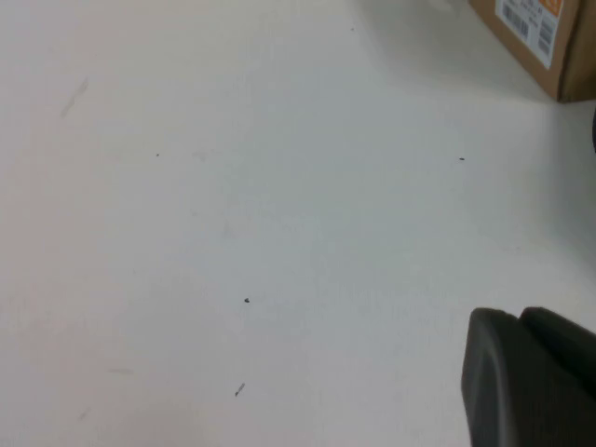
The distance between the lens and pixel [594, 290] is 27.4 centimeters.
